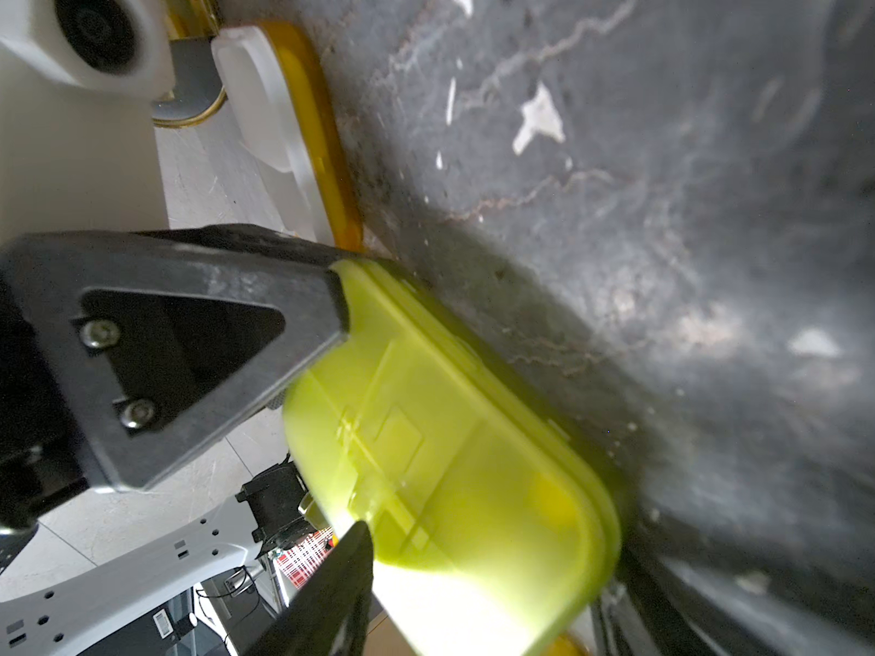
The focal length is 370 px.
Vertical misalignment, gripper frame, to the lid seen at [266, 60]: how much and which way?
A: 4.1 inches up B: 4.1 inches down
A
What's the approach-axis offset to the lid seen at [266, 60] from the fingertips?
A: 2.5 inches B: 4.1 inches
A
For alignment with the lid seen at [266, 60], what lateral step should the arm take?
A: 2.5 inches right B: 2.5 inches left
B
